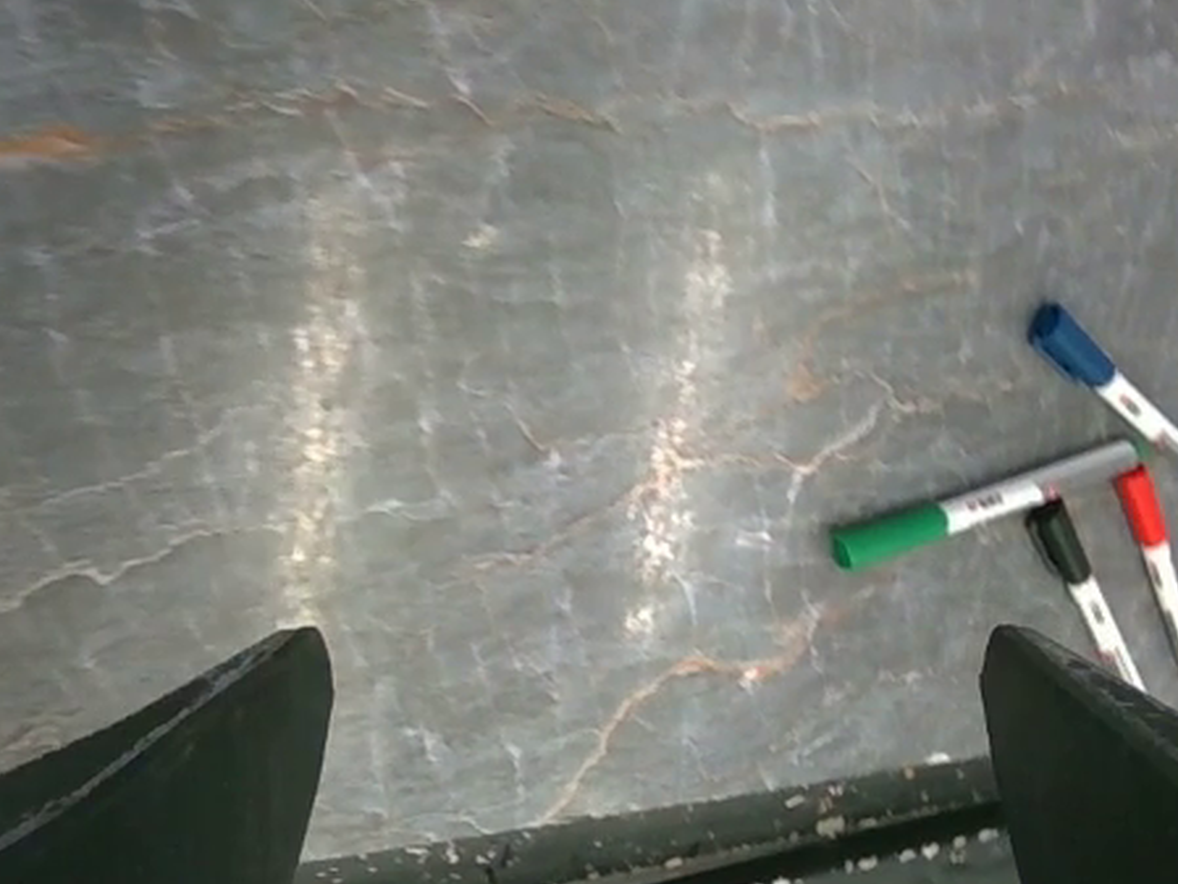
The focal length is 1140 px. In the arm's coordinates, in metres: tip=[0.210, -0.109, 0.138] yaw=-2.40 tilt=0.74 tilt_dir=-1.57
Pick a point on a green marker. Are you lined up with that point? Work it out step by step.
Green marker: pixel (916, 525)
Where the gripper would land, going straight down: (346, 411)
Offset right in the image ≈ 0.174 m
Offset up in the image ≈ -0.062 m
Image right, in the arm's axes = (cos(yaw), sin(yaw)) = (cos(-2.40), sin(-2.40)) = (-0.737, -0.675)
Image up, in the arm's axes = (-sin(yaw), cos(yaw)) = (0.675, -0.737)
Move = offset right * image right + offset up * image up = 0.174 * (-0.737, -0.675) + (-0.062) * (0.675, -0.737) = (-0.170, -0.072) m
Goal = tip + move = (0.210, -0.109) + (-0.170, -0.072) = (0.040, -0.181) m
Length of the move = sqrt((-0.170)^2 + (-0.072)^2) = 0.185 m
Lined up (within 0.02 m)? 0.185 >= 0.02, so no
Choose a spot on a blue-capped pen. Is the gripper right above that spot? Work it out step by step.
Blue-capped pen: pixel (1063, 342)
Where the gripper would land, going straight down: (346, 411)
Offset right in the image ≈ 0.230 m
Offset up in the image ≈ -0.009 m, ignoring height (the point only appears above the landing spot because of the viewpoint)
Image right, in the arm's axes = (cos(yaw), sin(yaw)) = (cos(-2.40), sin(-2.40)) = (-0.737, -0.675)
Image up, in the arm's axes = (-sin(yaw), cos(yaw)) = (0.675, -0.737)
Move = offset right * image right + offset up * image up = 0.230 * (-0.737, -0.675) + (-0.009) * (0.675, -0.737) = (-0.176, -0.149) m
Goal = tip + move = (0.210, -0.109) + (-0.176, -0.149) = (0.034, -0.258) m
Length of the move = sqrt((-0.176)^2 + (-0.149)^2) = 0.231 m
Lined up (within 0.02 m)? 0.231 >= 0.02, so no
